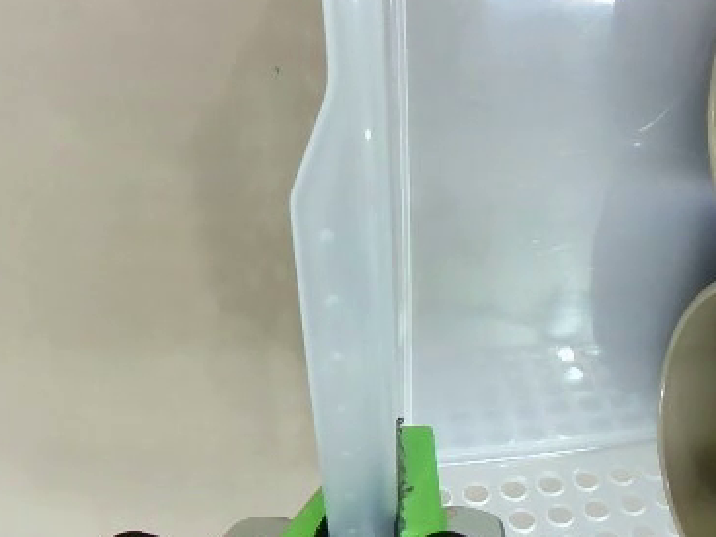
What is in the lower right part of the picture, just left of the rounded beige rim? It is a white surface with rows of round holes in it, like the bottom of a rack or basket.
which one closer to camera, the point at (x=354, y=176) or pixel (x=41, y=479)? the point at (x=354, y=176)
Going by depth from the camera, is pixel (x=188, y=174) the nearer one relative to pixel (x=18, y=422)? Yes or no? yes
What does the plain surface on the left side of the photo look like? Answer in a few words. A smooth beige surface
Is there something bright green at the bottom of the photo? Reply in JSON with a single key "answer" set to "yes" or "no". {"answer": "yes"}
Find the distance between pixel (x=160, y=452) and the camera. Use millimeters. 221 mm
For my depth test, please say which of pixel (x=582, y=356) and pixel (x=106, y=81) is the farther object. pixel (x=582, y=356)
